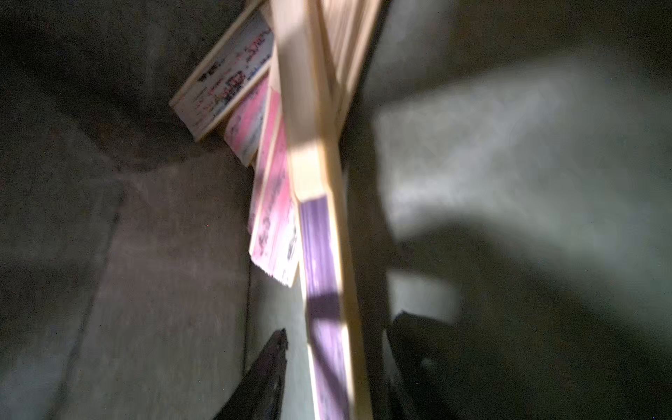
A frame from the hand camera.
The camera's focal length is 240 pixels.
Am I to the right of the pink fan seen at (273,218), meaning I should slide left?
=> Yes
How far should I advance the hand so its fingertips are level with the pink fan seen at (273,218)?
=> ~0.068 m
gap between jaw tips and the purple-leaved folding fan seen at (319,255)?
=> ~0.033 m
Looking through the gripper camera, what's the vertical distance between the gripper's aim line and the pink fan seen at (273,218)?
=> 0.015 m up
